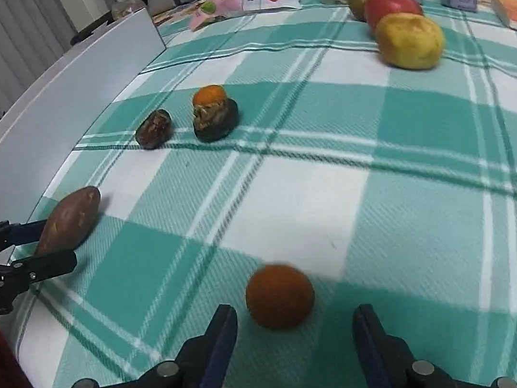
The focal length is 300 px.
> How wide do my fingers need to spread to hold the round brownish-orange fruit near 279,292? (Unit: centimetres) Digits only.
3
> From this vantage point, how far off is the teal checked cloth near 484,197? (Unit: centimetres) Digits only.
15
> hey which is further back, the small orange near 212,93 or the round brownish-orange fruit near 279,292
small orange
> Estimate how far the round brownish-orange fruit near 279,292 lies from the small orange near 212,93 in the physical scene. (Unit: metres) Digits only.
0.20
